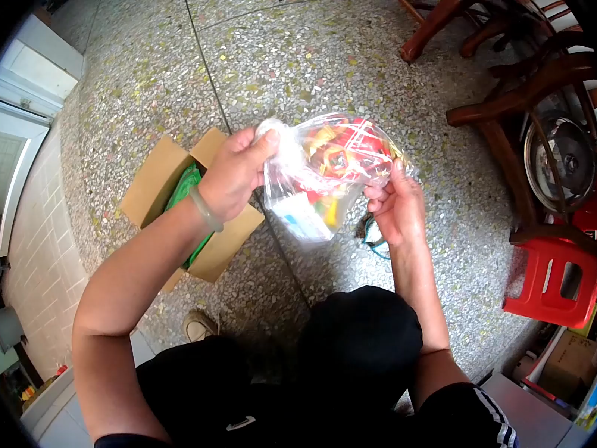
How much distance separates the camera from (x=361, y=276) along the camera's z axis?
0.56 metres

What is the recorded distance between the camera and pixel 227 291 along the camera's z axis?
1.736ft

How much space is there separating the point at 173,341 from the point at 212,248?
16.23 inches

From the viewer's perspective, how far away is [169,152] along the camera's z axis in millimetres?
334

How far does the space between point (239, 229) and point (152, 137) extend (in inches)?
15.33

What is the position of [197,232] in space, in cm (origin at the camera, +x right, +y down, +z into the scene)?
(-10.3, 0.9, 21.8)

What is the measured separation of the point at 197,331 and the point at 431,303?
0.52 meters

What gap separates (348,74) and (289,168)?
454 millimetres

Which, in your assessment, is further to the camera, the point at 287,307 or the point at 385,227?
the point at 287,307

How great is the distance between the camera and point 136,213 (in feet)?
1.14

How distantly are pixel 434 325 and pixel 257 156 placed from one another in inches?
12.91

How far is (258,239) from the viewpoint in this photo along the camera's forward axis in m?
0.53

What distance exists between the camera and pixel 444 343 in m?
0.27

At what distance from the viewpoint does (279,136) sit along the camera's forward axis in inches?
9.30

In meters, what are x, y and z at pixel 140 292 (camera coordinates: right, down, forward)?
(-0.161, 0.069, 0.183)

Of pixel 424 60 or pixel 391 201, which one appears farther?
pixel 424 60

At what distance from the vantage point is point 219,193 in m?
0.22

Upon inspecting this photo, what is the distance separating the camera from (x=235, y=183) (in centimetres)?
22.3

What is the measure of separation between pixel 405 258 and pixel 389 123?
419 millimetres

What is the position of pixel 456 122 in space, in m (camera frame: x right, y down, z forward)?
(0.489, -0.320, 0.539)

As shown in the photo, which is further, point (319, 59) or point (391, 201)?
point (319, 59)
